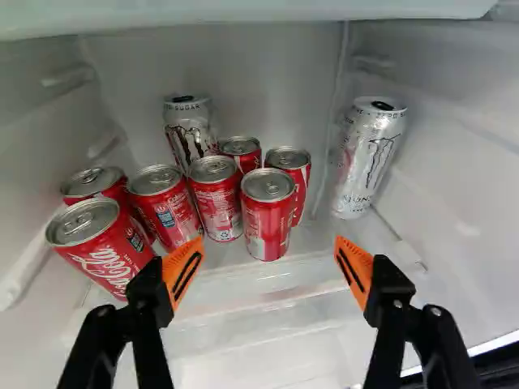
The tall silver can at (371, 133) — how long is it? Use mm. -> 155
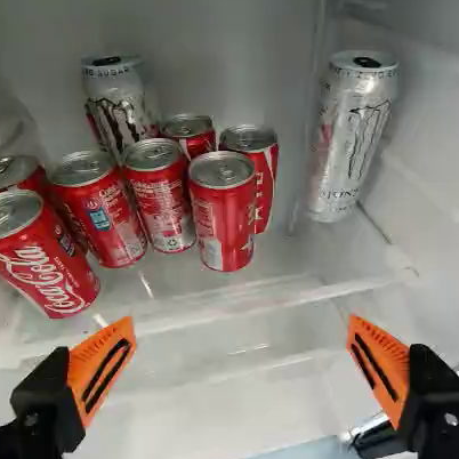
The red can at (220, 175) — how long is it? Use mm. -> 108
